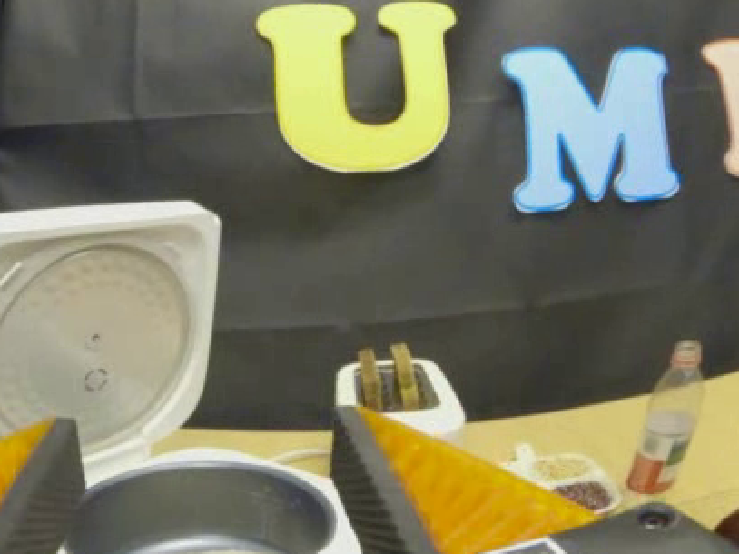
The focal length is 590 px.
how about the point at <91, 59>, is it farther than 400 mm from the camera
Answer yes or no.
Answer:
yes
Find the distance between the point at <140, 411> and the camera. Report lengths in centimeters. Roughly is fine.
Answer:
It's 51 cm away.
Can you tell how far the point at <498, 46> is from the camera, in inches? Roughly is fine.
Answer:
Its depth is about 38 in.
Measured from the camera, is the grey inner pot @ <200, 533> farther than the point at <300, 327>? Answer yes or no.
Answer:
no
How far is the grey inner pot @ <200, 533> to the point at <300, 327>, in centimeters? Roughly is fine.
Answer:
roughly 51 cm
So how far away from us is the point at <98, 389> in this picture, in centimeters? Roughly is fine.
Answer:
Looks like 45 cm.
